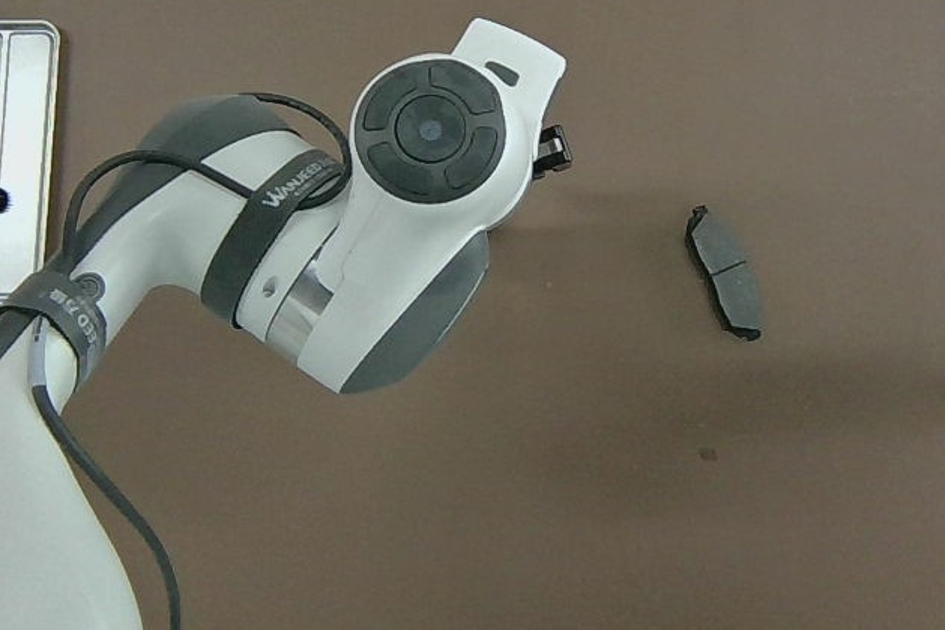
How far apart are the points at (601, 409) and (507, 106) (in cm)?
43.0
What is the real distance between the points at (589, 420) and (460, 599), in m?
0.176
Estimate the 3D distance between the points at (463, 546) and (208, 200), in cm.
46.1
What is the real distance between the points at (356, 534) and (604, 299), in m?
0.278
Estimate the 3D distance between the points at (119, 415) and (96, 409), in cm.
1.8
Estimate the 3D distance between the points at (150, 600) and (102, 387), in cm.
17.5
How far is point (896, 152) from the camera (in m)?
0.887
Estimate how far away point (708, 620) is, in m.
0.834
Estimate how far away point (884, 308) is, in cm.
86.6
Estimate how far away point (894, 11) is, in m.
0.898
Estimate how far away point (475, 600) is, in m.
0.831
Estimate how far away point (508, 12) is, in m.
0.896
